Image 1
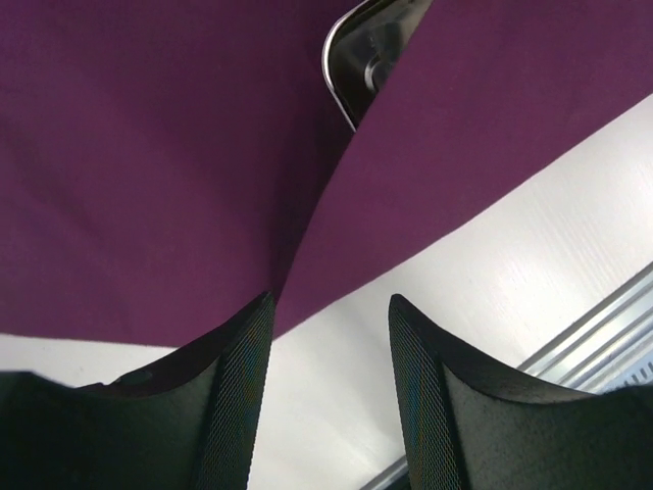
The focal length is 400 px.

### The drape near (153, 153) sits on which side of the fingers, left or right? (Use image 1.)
left

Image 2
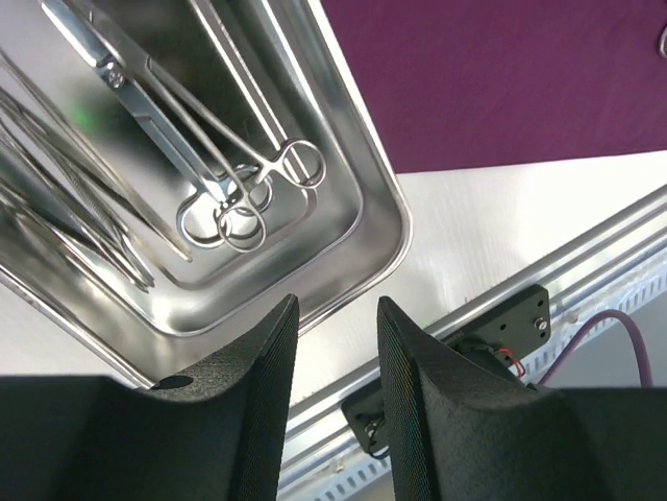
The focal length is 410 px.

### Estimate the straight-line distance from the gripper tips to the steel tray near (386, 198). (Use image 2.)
84 millimetres

